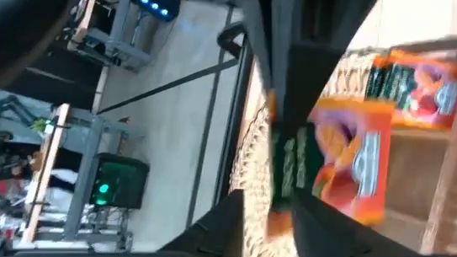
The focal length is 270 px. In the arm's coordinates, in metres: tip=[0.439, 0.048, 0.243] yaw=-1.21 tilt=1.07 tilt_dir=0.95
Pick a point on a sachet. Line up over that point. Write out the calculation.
Sachet: at (343, 160)
Where the gripper would land: (434, 253)
Gap right in the image: about 0.019 m, ignoring height (the point only appears left of the landing spot because of the viewpoint)
Gap up in the image: about 0.024 m
Image right, in the arm's axes = (cos(yaw), sin(yaw)) = (cos(-1.21), sin(-1.21)) = (0.353, -0.936)
Image up, in the arm's axes = (-sin(yaw), cos(yaw)) = (0.936, 0.353)
Move = gap right * image right + gap up * image up = 0.019 * (0.353, -0.936) + 0.024 * (0.936, 0.353) = (0.029, -0.009) m
Goal = tip + move = (0.439, 0.048) + (0.029, -0.009) = (0.468, 0.039) m
Length of the move = sqrt(0.029^2 + (-0.009)^2) = 0.030 m
Lined up before moving (within 0.02 m)? 0.030 >= 0.02, so no
